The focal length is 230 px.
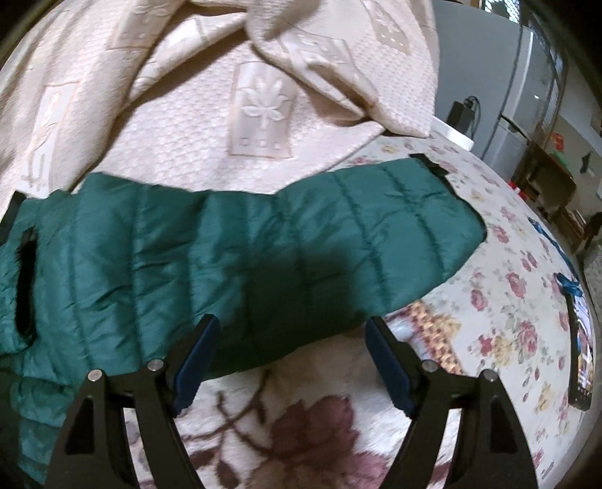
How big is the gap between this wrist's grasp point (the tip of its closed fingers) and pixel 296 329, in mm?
15

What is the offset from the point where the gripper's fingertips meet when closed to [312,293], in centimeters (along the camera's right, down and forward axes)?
(1.2, -1.3, 1.5)

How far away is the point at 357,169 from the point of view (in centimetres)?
18.0

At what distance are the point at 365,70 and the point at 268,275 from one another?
29.3 cm

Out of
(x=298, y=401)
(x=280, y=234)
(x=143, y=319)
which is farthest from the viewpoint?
(x=280, y=234)

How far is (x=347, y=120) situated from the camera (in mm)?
261

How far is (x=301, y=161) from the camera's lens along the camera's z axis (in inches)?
9.21

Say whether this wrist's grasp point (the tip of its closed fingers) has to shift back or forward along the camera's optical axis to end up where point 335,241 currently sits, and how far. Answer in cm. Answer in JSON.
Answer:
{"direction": "forward", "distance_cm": 2.5}

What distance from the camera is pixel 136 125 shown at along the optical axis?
19.5cm

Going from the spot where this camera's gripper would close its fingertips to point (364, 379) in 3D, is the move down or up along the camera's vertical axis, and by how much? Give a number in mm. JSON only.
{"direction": "down", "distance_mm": 44}

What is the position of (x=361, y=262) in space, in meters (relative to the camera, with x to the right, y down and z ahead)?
(0.044, 0.004, 0.141)

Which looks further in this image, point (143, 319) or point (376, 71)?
point (376, 71)

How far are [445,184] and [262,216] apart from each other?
0.155 metres

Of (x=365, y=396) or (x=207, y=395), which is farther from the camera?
(x=207, y=395)

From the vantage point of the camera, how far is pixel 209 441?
0.424 ft

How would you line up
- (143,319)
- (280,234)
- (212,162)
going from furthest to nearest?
(212,162) → (280,234) → (143,319)

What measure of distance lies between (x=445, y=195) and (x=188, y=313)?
20.5cm

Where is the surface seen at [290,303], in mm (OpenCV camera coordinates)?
(-1, 30, 146)

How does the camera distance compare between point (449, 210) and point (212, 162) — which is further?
point (212, 162)

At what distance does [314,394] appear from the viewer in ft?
0.459

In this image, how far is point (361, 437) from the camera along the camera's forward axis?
11.4cm

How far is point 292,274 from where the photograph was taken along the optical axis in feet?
0.509

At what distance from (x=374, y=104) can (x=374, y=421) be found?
0.312 m

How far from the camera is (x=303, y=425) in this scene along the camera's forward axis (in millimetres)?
131

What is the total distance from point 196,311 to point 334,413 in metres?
0.117

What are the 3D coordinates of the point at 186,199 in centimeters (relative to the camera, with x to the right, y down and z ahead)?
(-7.6, -4.1, 15.0)

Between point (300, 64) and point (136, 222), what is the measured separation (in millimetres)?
217
